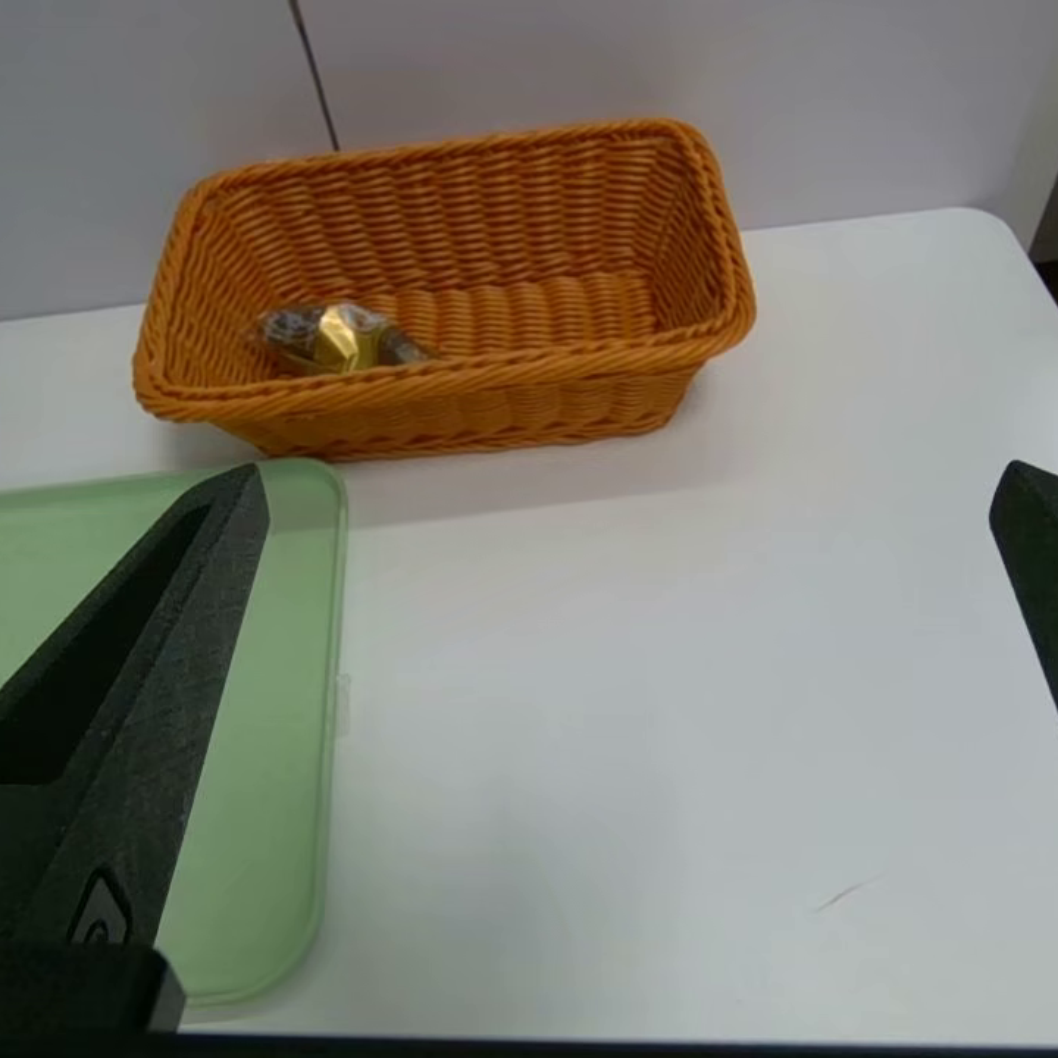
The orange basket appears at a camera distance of 22.3 inches.
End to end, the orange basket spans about 11.6 inches.
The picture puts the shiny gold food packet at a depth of 20.2 inches.
